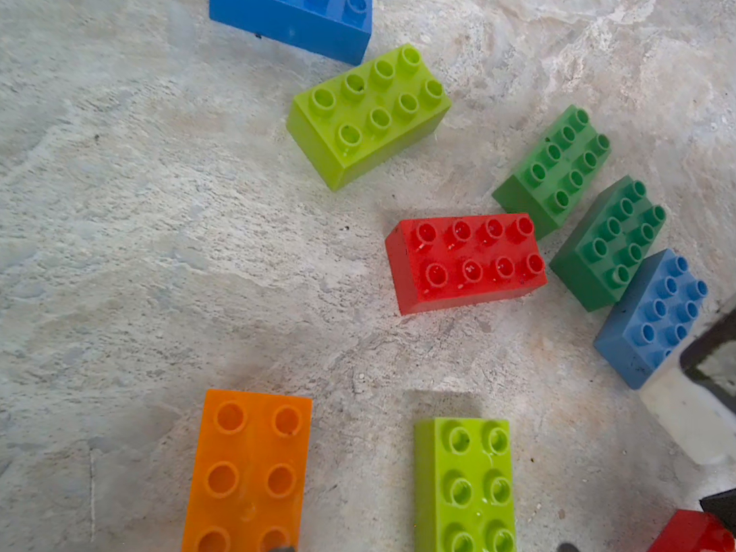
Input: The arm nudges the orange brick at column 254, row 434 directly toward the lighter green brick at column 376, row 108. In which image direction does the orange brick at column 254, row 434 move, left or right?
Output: right
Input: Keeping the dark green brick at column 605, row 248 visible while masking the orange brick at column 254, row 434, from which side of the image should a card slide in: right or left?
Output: left
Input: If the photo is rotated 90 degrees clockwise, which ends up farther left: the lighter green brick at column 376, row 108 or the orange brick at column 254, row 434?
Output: the orange brick
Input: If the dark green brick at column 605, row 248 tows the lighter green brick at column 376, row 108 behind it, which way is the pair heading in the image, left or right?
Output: right
